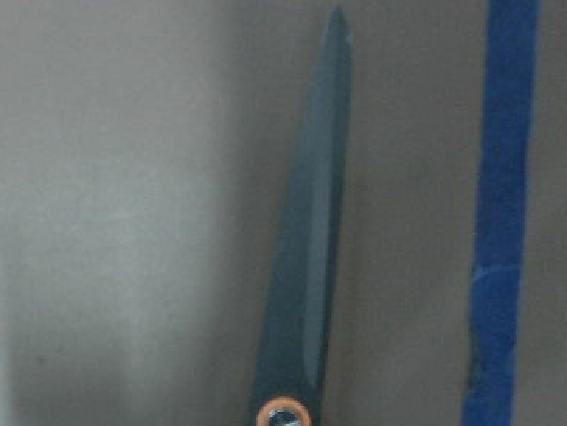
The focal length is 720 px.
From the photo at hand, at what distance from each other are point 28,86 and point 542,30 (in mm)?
102

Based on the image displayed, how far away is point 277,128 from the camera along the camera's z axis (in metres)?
0.15

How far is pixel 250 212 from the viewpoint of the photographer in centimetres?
14.7

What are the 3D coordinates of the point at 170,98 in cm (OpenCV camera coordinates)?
(-2.3, -2.3, 14.4)

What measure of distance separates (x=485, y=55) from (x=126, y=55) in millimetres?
71

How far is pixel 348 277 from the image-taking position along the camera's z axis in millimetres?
149

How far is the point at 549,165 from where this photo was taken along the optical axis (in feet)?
0.49

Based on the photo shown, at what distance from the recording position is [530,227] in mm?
151

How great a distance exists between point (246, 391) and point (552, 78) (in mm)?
88

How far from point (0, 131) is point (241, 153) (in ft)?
0.16

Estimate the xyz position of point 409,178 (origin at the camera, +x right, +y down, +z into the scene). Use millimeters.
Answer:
(25, -7, 149)

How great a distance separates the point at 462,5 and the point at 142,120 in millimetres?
67

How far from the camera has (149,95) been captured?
0.14m

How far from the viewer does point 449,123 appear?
0.15m

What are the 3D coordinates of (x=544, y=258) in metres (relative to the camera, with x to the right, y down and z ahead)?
(0.053, 0.010, 0.152)

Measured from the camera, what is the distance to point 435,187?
0.15 m

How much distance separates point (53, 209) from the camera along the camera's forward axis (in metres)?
0.14

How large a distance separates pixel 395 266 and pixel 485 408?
0.117ft
